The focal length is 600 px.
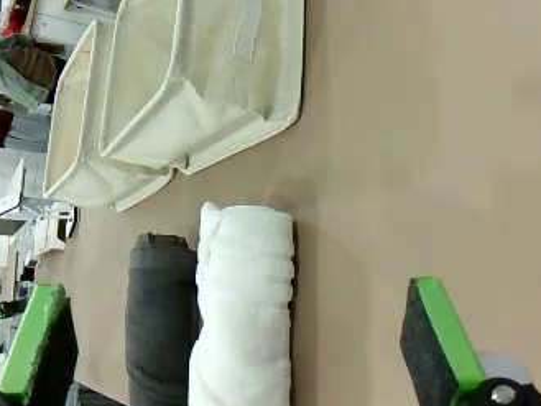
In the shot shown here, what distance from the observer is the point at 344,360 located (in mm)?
449

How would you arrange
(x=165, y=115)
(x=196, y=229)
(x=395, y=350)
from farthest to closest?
(x=196, y=229) → (x=165, y=115) → (x=395, y=350)

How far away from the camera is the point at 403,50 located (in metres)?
0.433

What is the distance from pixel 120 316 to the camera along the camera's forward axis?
0.952 metres

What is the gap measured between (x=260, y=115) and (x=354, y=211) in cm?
13.6

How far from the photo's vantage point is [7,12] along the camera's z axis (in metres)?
4.268

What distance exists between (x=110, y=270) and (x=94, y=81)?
395 millimetres

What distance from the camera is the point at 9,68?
8.745 feet

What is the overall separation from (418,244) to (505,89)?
0.391 ft

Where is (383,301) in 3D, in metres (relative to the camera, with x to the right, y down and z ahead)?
(0.081, 0.072, 0.420)

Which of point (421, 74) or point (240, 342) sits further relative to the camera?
point (240, 342)

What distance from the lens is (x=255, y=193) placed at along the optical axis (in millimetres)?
606

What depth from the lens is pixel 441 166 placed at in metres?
0.387

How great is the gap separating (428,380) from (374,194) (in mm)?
336

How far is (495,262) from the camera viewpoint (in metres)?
0.339

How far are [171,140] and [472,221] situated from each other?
1.161 feet

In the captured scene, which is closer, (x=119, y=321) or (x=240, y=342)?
(x=240, y=342)

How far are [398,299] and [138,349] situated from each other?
34.2 cm

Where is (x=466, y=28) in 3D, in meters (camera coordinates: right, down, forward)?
(0.134, -0.116, 0.378)

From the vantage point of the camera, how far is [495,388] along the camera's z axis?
0.096 metres

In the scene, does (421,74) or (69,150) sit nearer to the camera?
(421,74)

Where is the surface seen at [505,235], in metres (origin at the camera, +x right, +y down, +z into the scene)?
(0.139, 0.022, 0.335)

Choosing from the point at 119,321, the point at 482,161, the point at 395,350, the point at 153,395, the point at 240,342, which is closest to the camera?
the point at 482,161
